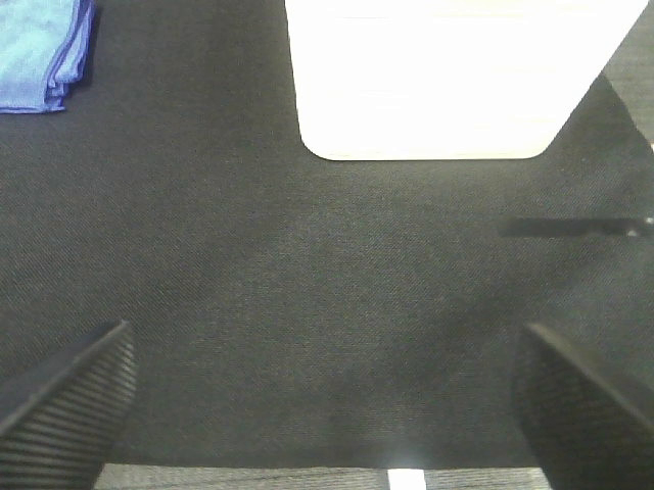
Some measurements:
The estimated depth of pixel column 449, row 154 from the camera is 43 cm.
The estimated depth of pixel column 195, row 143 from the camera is 45 cm.
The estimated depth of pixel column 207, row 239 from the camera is 40 cm.
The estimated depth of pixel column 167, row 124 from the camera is 47 cm.
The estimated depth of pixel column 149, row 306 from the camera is 36 cm.
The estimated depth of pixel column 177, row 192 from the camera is 42 cm.
